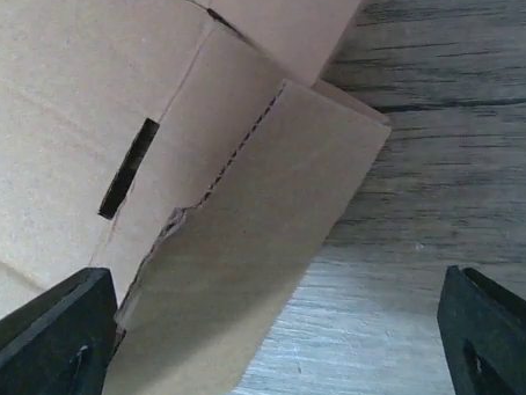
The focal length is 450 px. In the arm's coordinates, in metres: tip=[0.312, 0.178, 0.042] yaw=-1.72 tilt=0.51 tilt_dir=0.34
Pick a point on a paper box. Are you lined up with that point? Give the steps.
Paper box: at (125, 22)
Going straight down, the gripper lands at: (306, 260)
Offset right in the picture: about -0.054 m
Offset up in the picture: about 0.067 m
Picture right, in the arm's axes = (cos(yaw), sin(yaw)) = (cos(-1.72), sin(-1.72)) = (-0.149, -0.989)
Picture up, in the arm's axes = (-sin(yaw), cos(yaw)) = (0.989, -0.149)
Move = offset right * picture right + offset up * picture up = -0.054 * (-0.149, -0.989) + 0.067 * (0.989, -0.149) = (0.074, 0.043) m
Target = tip + move = (0.312, 0.178) + (0.074, 0.043) = (0.386, 0.221) m
Length of the move = sqrt(0.074^2 + 0.043^2) = 0.086 m
Lined up (within 0.02 m)? 0.086 >= 0.02, so no
